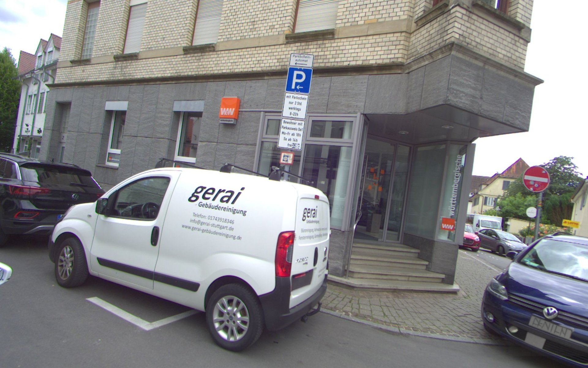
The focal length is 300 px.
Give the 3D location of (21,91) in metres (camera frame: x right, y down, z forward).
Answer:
(-23.43, -8.32, 25.90)

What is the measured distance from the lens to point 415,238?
7.14m

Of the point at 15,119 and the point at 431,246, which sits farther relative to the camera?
the point at 15,119

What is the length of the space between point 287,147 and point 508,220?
4154cm

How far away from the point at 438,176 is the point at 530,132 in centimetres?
194

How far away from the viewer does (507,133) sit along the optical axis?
5.51 meters

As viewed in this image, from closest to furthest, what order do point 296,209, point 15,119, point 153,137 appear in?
point 296,209, point 153,137, point 15,119

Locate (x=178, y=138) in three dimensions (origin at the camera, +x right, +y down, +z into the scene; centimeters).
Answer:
(-319, -141, 821)

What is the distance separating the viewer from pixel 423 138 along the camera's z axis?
670cm

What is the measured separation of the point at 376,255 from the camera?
6.53 metres

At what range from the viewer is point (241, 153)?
6.82 meters

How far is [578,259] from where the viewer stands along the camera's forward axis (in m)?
5.71

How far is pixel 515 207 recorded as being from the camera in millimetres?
37684

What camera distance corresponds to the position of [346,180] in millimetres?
5978

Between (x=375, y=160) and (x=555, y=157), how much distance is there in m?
44.4

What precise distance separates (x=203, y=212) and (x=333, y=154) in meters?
9.75

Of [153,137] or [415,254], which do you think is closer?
[415,254]

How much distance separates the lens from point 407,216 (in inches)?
297

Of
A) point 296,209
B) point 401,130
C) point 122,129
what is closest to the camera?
point 296,209

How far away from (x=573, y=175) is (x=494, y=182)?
1530 cm

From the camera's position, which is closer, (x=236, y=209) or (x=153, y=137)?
(x=236, y=209)

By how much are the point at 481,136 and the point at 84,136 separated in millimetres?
11071

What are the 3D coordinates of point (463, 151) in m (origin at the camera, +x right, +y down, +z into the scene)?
(3.86, -0.91, 6.96)
